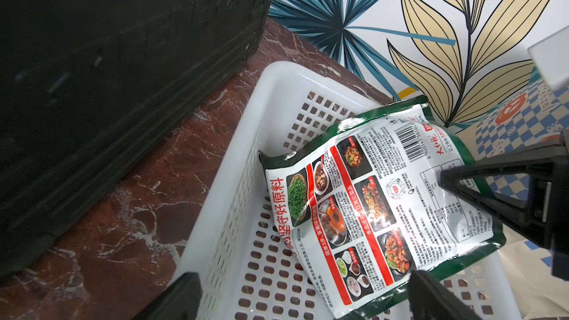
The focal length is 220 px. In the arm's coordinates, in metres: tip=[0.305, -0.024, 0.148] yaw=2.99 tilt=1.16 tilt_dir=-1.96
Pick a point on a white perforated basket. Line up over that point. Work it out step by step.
White perforated basket: pixel (262, 301)
Where the gripper would land: (233, 302)
Offset right in the picture ≈ 0.025 m
Offset up in the picture ≈ 0.002 m
Picture right, in the arm's axes = (cos(yaw), sin(yaw)) = (cos(2.99), sin(2.99)) = (-0.989, 0.151)
Picture up, in the arm's axes = (-sin(yaw), cos(yaw)) = (-0.151, -0.989)
Move = offset right * picture right + offset up * picture up = 0.025 * (-0.989, 0.151) + 0.002 * (-0.151, -0.989) = (-0.025, 0.002) m
Target = tip + move = (0.305, -0.024) + (-0.025, 0.002) = (0.280, -0.022) m
Length of the move = sqrt((-0.025)^2 + 0.002^2) = 0.025 m
Lined up to begin with (within 0.02 m)? 0.025 >= 0.02, so no
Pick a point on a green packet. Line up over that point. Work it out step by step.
Green packet: pixel (368, 220)
Where the gripper would land: (233, 302)
Offset right in the picture ≈ 0.098 m
Offset up in the picture ≈ 0.060 m
Picture right, in the arm's axes = (cos(yaw), sin(yaw)) = (cos(2.99), sin(2.99)) = (-0.989, 0.151)
Picture up, in the arm's axes = (-sin(yaw), cos(yaw)) = (-0.151, -0.989)
Move = offset right * picture right + offset up * picture up = 0.098 * (-0.989, 0.151) + 0.060 * (-0.151, -0.989) = (-0.106, -0.045) m
Target = tip + move = (0.305, -0.024) + (-0.106, -0.045) = (0.199, -0.069) m
Length of the move = sqrt((-0.106)^2 + (-0.045)^2) = 0.115 m
Lined up to begin with (within 0.02 m)? 0.115 >= 0.02, so no
